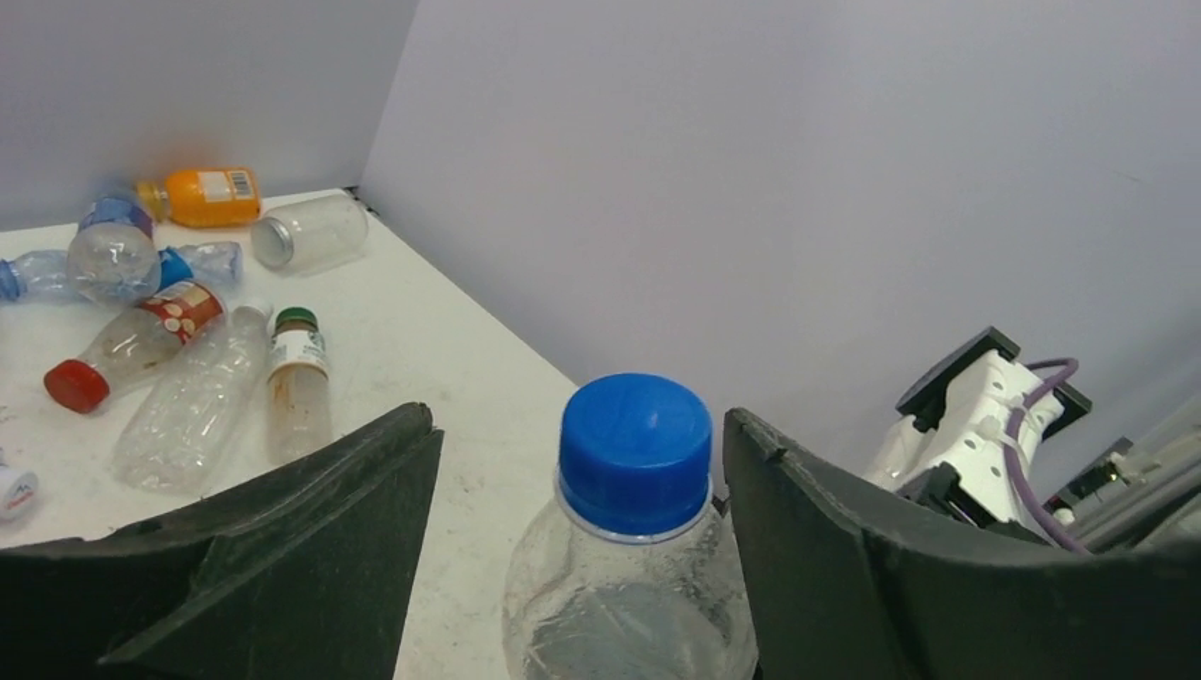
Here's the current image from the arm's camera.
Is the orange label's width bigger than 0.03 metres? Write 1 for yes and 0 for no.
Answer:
1
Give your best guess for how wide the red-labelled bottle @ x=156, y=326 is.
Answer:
about 0.053 metres
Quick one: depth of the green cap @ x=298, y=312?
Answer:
about 0.621 metres
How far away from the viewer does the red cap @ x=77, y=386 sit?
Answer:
about 0.467 metres
